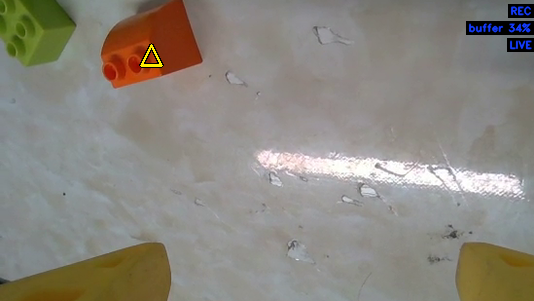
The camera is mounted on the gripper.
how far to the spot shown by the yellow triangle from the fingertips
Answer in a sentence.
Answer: The gap from the gripper tips to the spot shown by the yellow triangle is around 0.114 meters.
